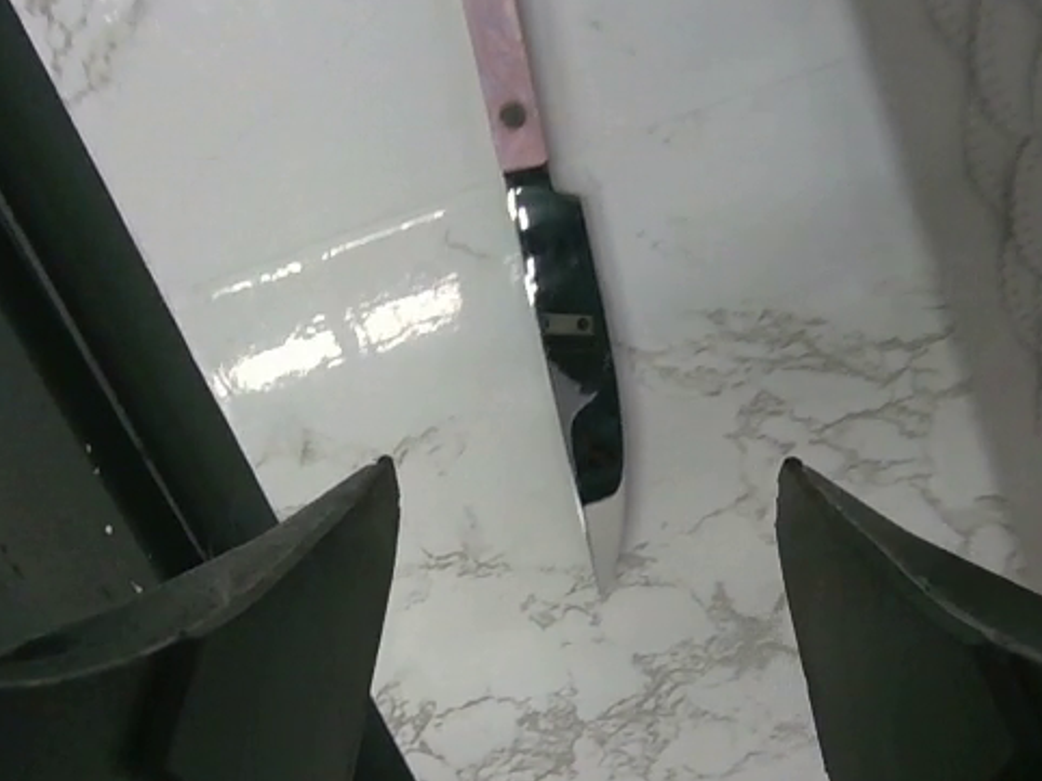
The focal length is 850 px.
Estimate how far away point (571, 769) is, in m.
0.269
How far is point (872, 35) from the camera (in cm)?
19.3
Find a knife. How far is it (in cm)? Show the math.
Pixel: (550, 221)
Endpoints: (512, 222), (582, 206)
Size in the image = sqrt((582 - 512)**2 + (222 - 206)**2) = 72 px
True size ~ 1.8 cm
Depth = focal length * true size / size in the image = 850 * 1.8 / 72 = 21.2 cm
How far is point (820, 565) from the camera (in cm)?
12.1
